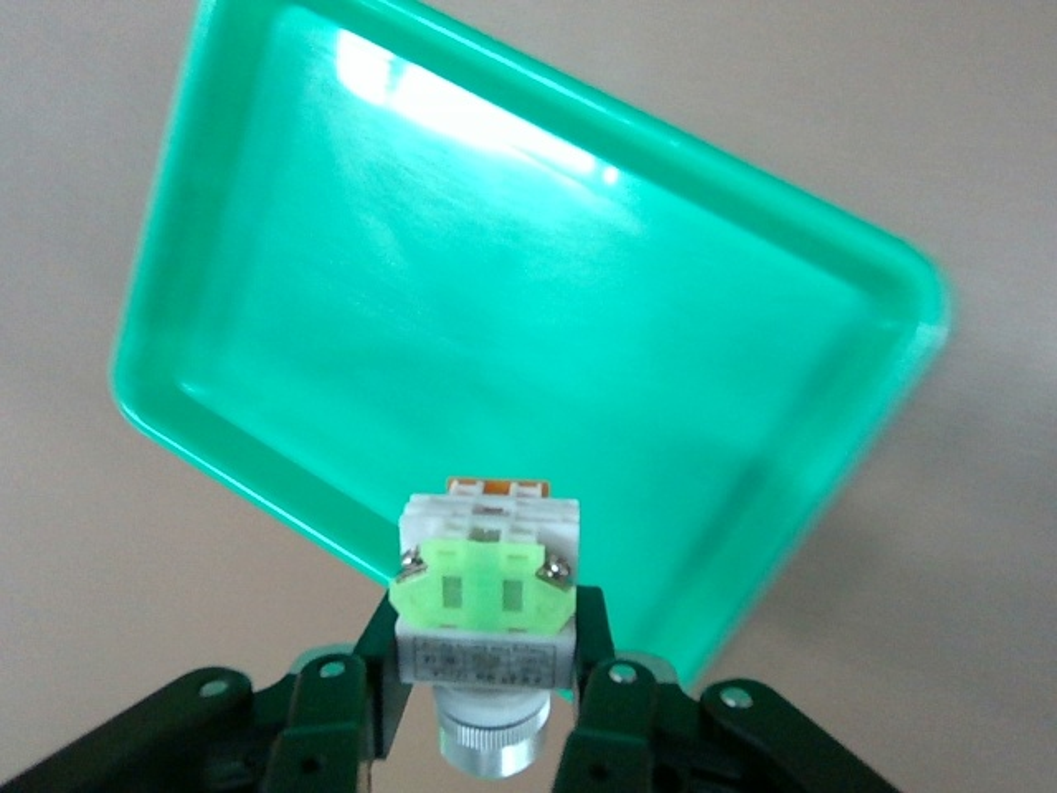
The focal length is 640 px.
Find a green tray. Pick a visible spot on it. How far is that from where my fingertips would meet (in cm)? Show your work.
Where the fingertips would meet: at (493, 645), depth ~ 16.4 cm
Green tray: at (431, 263), depth ~ 30.3 cm
Forward = object depth - fingertip depth = 30.3 - 16.4 = 13.9 cm
Right of the fingertips ~ -3.8 cm
Down from the fingertips ~ -12.9 cm
Straight-line distance = sqrt(forward**2 + right**2 + down**2) = sqrt(13.9**2 + (-3.8)**2 + (-12.9)**2) = 19.3 cm
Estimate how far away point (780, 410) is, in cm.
27.6
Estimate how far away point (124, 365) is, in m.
0.349
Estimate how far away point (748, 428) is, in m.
0.283
